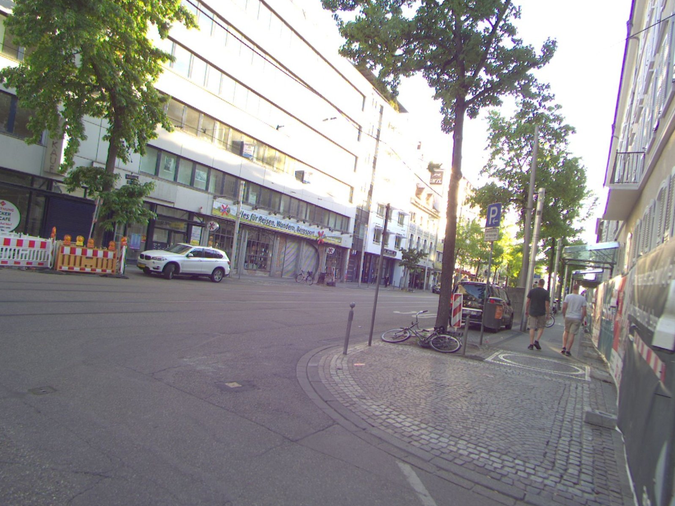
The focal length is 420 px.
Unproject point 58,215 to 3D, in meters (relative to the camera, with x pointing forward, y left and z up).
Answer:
(20.51, 13.55, 1.76)

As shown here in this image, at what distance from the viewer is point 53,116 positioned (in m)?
15.8

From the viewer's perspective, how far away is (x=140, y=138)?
61.4 feet

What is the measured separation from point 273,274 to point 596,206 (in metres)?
44.8

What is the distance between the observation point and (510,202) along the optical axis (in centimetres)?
2643

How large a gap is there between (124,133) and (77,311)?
11.5 metres

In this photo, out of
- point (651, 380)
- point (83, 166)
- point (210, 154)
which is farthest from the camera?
point (210, 154)

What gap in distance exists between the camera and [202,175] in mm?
27246

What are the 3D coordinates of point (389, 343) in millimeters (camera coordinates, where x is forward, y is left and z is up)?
(9318, -1169, -1954)

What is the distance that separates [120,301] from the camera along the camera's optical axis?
10.3 meters

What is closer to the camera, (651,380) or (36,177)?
(651,380)

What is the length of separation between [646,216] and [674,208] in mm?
4077

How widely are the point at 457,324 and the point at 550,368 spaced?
4708mm

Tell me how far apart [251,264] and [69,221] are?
18803mm

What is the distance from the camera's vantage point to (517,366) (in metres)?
8.34

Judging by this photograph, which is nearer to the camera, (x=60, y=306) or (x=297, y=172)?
(x=60, y=306)

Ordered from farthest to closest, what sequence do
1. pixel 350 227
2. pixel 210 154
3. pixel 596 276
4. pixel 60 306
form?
pixel 350 227 > pixel 596 276 > pixel 210 154 > pixel 60 306

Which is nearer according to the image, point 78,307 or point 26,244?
point 78,307

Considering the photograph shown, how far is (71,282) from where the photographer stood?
12784 millimetres

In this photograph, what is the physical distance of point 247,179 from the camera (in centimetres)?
3036

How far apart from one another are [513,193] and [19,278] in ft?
82.1

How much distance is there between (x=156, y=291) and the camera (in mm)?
13628

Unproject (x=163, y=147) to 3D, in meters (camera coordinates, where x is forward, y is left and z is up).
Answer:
(24.39, 10.05, 5.86)
